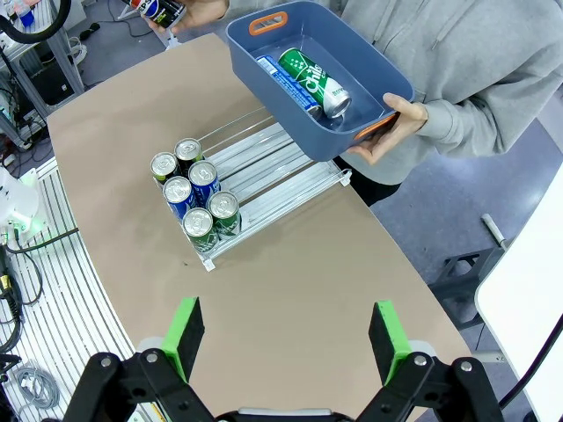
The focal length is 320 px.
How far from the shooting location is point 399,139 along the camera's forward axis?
444 mm

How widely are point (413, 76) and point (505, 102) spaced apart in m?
0.17

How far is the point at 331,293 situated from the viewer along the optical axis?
637 millimetres

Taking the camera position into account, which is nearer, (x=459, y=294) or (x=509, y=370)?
(x=459, y=294)

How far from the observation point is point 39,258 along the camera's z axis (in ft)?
2.36

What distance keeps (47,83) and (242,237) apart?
1.92 meters

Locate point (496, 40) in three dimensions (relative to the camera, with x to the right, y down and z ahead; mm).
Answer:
(331, -275, 345)

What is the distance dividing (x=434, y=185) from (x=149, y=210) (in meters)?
1.71

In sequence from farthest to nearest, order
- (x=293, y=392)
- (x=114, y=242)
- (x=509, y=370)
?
(x=509, y=370)
(x=114, y=242)
(x=293, y=392)

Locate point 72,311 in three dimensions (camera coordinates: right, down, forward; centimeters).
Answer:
(-55.1, 24.6, 68.7)

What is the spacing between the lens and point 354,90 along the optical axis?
518 millimetres

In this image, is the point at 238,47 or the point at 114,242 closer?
the point at 238,47

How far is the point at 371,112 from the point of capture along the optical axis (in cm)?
50.3

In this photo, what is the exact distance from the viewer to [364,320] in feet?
2.04

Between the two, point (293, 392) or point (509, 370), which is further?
point (509, 370)

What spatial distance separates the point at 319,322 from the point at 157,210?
422 millimetres

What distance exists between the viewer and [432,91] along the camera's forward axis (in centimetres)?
48.3

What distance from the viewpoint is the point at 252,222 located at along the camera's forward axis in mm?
670

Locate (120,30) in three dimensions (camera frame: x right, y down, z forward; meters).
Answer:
(-1.344, -1.583, 2.072)

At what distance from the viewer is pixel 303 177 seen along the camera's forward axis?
2.356 feet

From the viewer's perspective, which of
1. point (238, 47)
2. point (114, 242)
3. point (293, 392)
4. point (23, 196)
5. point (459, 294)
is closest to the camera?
point (238, 47)

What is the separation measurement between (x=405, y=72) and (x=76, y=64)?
2.43 meters

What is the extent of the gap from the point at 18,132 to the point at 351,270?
6.930 feet
